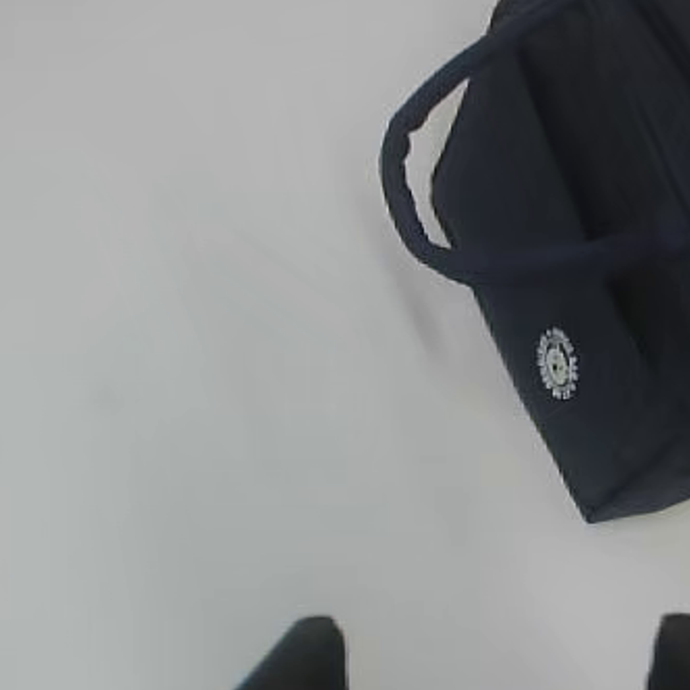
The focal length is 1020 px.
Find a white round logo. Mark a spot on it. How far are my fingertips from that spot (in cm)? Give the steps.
Where the fingertips would meet: at (499, 688), depth: about 12.0 cm
White round logo: at (555, 358), depth: about 49.1 cm
Forward = object depth - fingertip depth = 49.1 - 12.0 = 37.1 cm
Right of the fingertips: about 3.4 cm
Down from the fingertips: about -6.1 cm
Distance = sqrt(forward^2 + right^2 + down^2) = sqrt(37.1^2 + 3.4^2 + (-6.1)^2) = 37.8 cm
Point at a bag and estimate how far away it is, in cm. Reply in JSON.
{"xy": [680, 219], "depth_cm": 38.7}
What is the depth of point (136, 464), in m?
0.529
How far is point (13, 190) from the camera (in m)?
0.584
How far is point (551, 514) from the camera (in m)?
0.538
